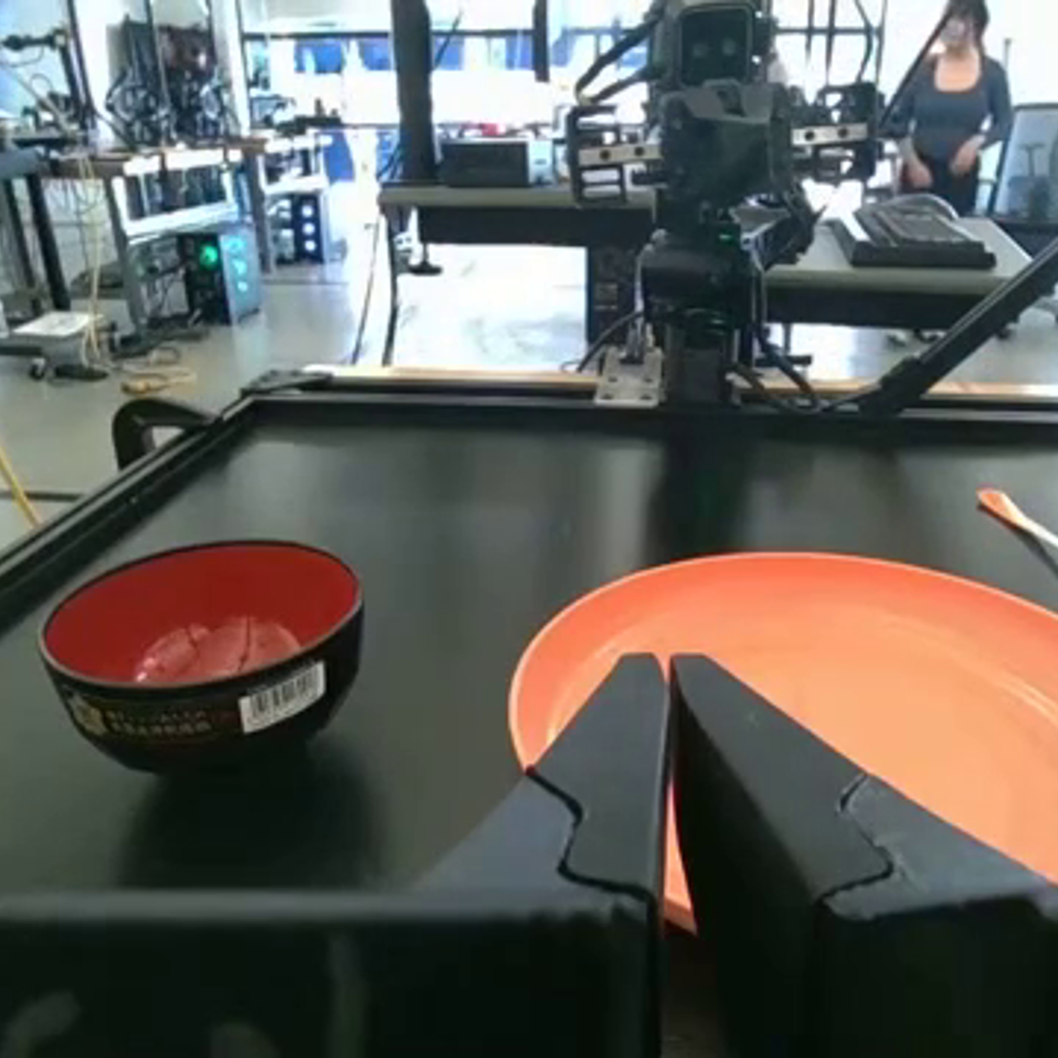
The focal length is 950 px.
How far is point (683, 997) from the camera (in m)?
0.27
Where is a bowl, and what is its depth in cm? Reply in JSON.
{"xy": [201, 645], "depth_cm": 38.7}
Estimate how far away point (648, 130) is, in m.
0.57
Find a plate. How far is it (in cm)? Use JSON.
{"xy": [950, 686], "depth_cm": 40.4}
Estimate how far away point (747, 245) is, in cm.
70.8
